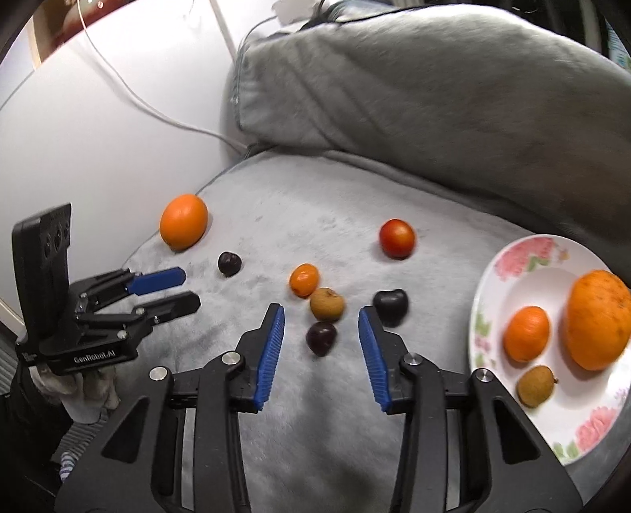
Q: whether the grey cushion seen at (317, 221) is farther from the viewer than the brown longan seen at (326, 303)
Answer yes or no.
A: Yes.
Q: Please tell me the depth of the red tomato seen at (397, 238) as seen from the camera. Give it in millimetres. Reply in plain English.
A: The red tomato seen at (397, 238) is at a depth of 194 millimetres.
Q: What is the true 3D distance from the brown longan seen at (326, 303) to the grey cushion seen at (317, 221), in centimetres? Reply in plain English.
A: The 3D distance between the brown longan seen at (326, 303) and the grey cushion seen at (317, 221) comes to 11.1 centimetres.
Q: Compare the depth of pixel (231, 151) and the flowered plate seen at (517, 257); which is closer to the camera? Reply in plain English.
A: Looking at pixel (231, 151) and the flowered plate seen at (517, 257), what sits nearer the lens is the flowered plate seen at (517, 257).
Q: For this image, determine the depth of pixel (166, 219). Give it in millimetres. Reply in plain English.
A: Pixel (166, 219) sits 271 millimetres from the camera.
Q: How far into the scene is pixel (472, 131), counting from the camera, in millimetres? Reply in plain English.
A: Measured from the camera, pixel (472, 131) is 160 millimetres away.
